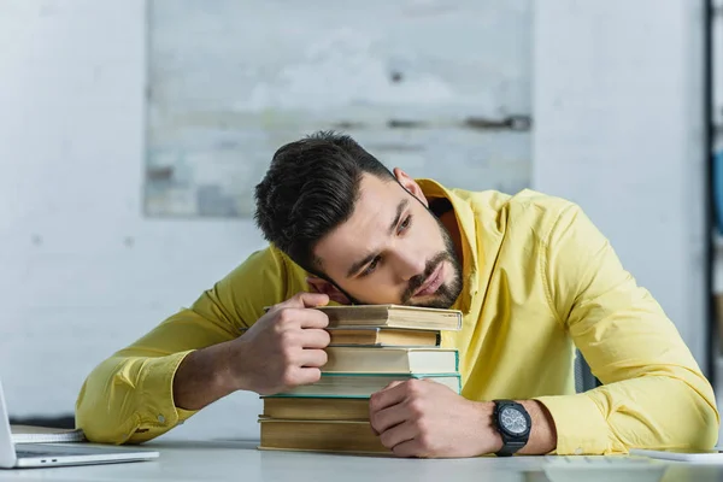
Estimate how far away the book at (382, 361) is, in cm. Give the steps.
Endpoints: (327, 360), (458, 360)
Actual size ≈ 17.6 cm
Apparent size = 458 - 327 = 131 px
Focal length ≈ 940 px
Distance = focal length × actual size / apparent size = 940 × 17.6 / 131 = 126.3 cm
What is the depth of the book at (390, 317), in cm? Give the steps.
Endpoints: (317, 309), (462, 315)
Actual size ≈ 19.5 cm
Apparent size = √((462 - 317)² + (315 - 309)²) = 145 px
Distance = focal length × actual size / apparent size = 940 × 19.5 / 145 = 126.4 cm
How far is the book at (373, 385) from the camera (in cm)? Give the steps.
Endpoints: (284, 393), (460, 393)
Actual size ≈ 24.2 cm
Apparent size = 460 - 284 = 176 px
Distance = focal length × actual size / apparent size = 940 × 24.2 / 176 = 129.2 cm
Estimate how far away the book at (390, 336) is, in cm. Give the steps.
Endpoints: (330, 336), (439, 337)
Actual size ≈ 14.9 cm
Apparent size = √((439 - 330)² + (337 - 336)²) = 109 px
Distance = focal length × actual size / apparent size = 940 × 14.9 / 109 = 128.5 cm
